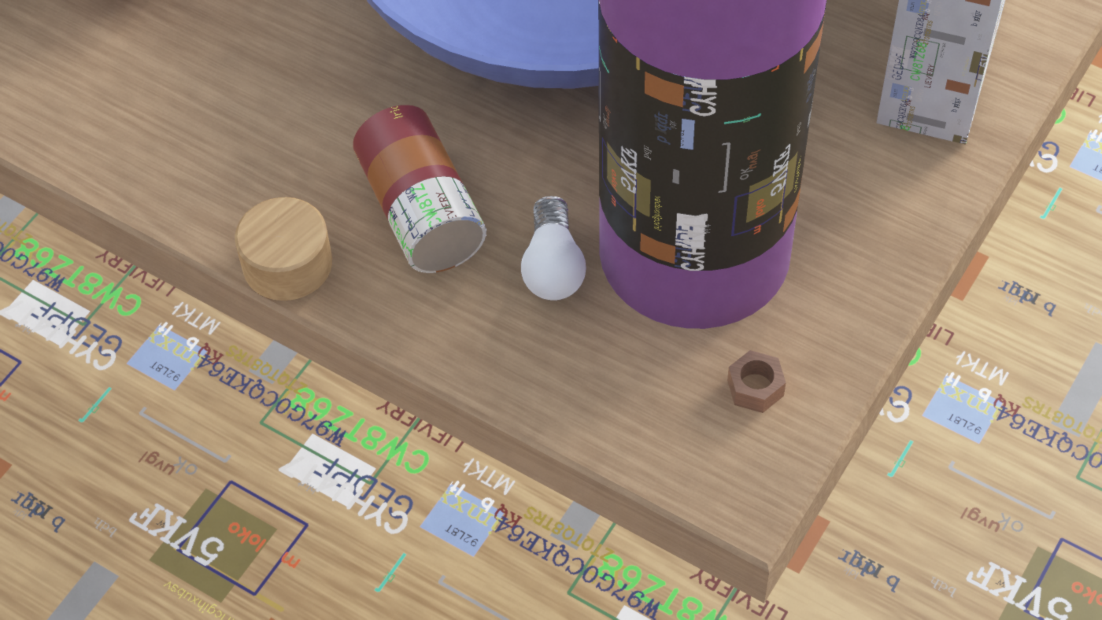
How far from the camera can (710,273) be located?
2.419 feet

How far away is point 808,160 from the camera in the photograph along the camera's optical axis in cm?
81.2

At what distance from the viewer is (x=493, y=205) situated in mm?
804

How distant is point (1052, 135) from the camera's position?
5.280 feet

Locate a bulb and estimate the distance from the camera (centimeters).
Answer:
[552, 252], 76.0 centimeters

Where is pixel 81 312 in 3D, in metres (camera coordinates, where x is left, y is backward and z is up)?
(0.363, -1.537, -0.002)

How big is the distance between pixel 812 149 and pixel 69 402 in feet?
2.74

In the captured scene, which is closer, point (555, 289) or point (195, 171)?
point (555, 289)

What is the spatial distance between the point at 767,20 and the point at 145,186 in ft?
0.99

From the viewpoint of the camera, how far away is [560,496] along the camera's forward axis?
56.70 inches

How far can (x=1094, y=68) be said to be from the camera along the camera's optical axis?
64.82 inches

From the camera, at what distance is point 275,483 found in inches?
57.14

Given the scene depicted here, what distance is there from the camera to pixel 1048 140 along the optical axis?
5.272 feet

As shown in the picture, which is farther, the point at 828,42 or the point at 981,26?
the point at 828,42

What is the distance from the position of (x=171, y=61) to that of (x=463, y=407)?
0.21 meters

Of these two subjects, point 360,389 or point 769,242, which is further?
point 360,389

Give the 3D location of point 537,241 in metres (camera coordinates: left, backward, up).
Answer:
(0.005, -0.767, 0.027)

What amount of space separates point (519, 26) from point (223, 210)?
0.15 m

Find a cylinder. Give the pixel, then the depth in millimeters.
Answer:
[283, 249], 767 millimeters
